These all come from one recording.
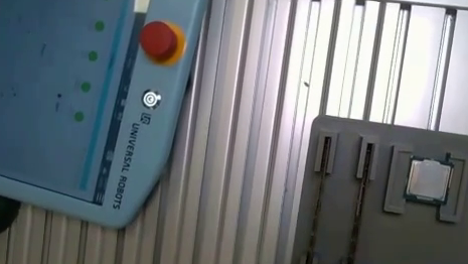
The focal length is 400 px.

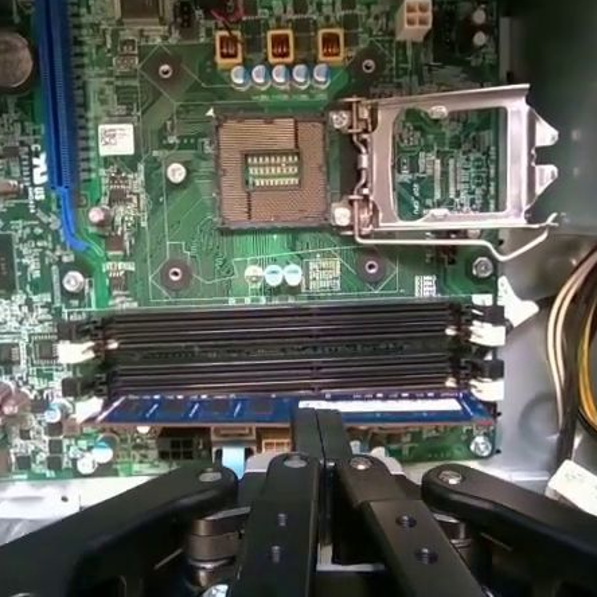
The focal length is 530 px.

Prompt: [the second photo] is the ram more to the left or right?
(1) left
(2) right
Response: 1

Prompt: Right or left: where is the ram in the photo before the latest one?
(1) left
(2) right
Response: 2

